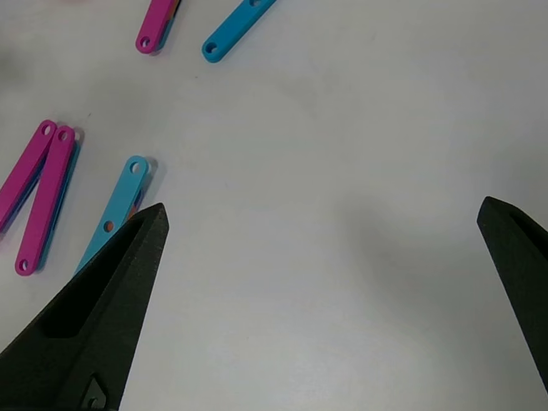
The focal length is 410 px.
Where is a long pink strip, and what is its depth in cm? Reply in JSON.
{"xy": [56, 163], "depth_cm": 33.8}
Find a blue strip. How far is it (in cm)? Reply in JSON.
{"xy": [240, 19], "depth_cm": 31.9}
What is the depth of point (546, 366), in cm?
9.2
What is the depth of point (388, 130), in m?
0.280
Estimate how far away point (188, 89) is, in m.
0.330
